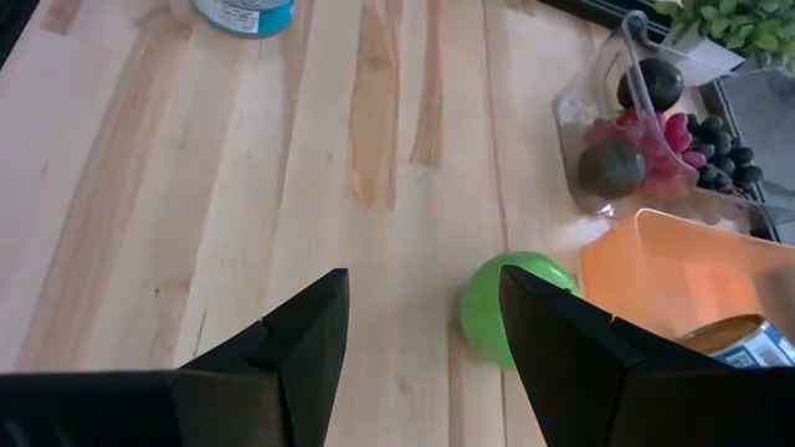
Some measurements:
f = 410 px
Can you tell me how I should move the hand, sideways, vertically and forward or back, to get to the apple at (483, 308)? 4.6 cm to the right, 8.9 cm down, 12.7 cm forward.
